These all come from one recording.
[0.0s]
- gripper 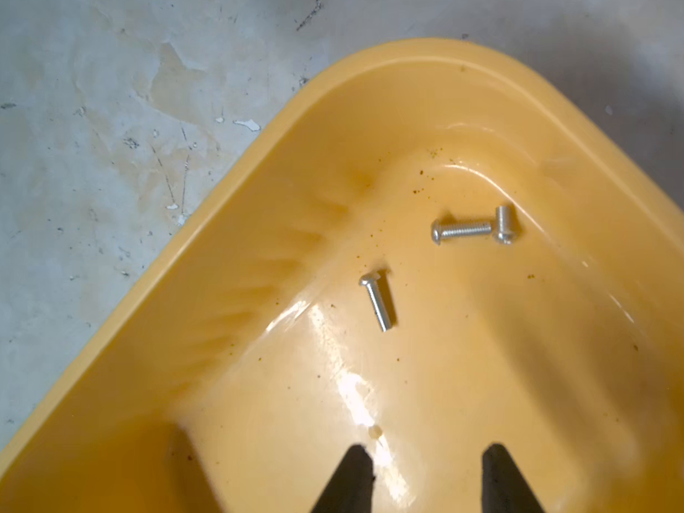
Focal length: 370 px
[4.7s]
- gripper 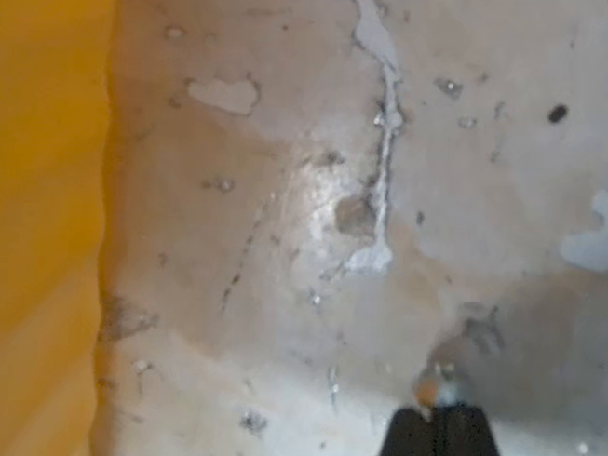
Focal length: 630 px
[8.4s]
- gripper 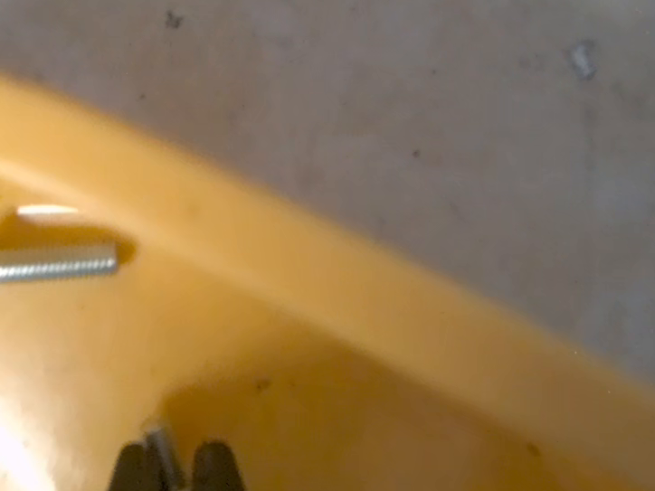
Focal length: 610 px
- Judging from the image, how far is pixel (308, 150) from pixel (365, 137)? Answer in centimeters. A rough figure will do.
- about 1 centimeter
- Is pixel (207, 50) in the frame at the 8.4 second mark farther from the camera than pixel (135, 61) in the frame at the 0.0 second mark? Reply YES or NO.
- NO
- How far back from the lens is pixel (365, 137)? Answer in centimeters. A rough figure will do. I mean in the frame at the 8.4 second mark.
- about 11 centimeters
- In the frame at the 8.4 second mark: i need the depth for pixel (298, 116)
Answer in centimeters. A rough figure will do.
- about 10 centimeters
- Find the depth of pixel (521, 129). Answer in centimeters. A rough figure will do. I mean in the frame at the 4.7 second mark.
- about 8 centimeters
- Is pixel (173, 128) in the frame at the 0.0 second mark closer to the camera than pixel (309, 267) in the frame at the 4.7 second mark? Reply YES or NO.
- NO
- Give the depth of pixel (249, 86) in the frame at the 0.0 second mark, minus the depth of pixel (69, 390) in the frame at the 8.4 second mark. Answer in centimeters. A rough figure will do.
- 9 centimeters
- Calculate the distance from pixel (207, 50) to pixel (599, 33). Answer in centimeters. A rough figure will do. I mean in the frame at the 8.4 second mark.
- about 6 centimeters
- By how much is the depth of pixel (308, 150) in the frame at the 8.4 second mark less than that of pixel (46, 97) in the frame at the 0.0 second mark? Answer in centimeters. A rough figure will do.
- 13 centimeters
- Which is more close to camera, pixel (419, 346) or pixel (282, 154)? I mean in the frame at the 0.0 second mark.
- pixel (282, 154)
